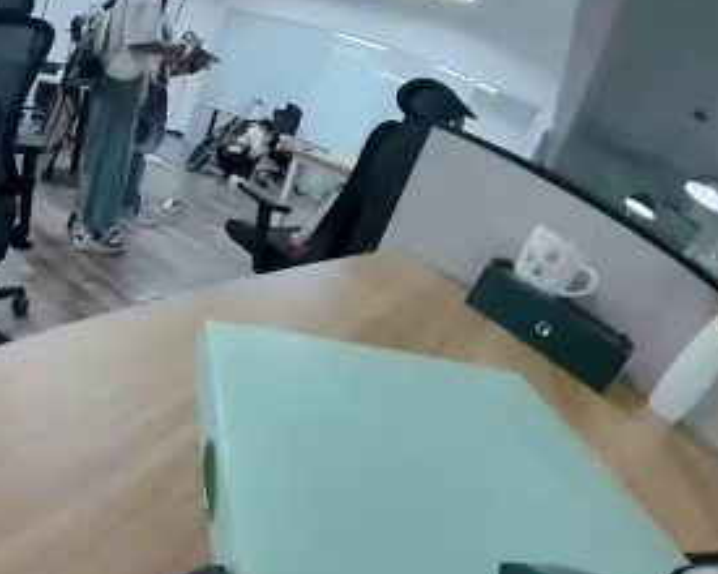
Looking at this photo, what's the depth of point x=635, y=554? About 11.2 centimeters.
How far is point x=452, y=228 from point x=672, y=168? About 525.2 centimeters.
Is point x=283, y=361 or point x=215, y=241 the nearer one? Point x=283, y=361.
